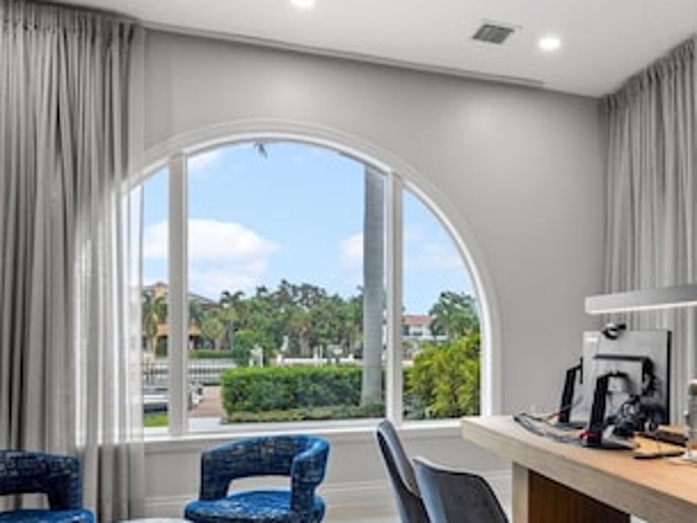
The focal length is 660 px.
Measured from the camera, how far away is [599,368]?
288cm

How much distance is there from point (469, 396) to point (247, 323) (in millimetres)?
1844

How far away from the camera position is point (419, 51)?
4878 mm

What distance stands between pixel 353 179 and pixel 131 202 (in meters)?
1.55

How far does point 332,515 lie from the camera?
176 inches

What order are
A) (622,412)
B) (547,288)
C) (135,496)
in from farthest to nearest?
(547,288)
(135,496)
(622,412)

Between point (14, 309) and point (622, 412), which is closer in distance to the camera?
point (622, 412)

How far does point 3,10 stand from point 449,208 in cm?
302

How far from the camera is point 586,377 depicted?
3.09 metres

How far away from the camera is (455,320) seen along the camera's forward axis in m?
5.28

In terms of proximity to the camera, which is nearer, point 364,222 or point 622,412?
point 622,412

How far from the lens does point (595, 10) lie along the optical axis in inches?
162

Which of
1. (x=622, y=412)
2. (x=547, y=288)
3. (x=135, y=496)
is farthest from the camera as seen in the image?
(x=547, y=288)

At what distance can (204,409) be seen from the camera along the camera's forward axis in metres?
4.85

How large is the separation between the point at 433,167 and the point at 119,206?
2.19 m

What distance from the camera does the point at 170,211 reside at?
491cm

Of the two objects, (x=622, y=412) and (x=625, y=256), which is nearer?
(x=622, y=412)

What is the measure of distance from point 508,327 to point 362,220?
1424 mm

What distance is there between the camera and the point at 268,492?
3729 millimetres

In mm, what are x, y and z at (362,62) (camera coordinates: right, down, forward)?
(143, -1437, 5127)

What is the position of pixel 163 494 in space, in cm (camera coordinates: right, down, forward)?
(-122, 159, 458)

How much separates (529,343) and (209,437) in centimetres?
250

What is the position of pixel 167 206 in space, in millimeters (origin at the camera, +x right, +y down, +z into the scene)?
(-1188, -344, 4915)
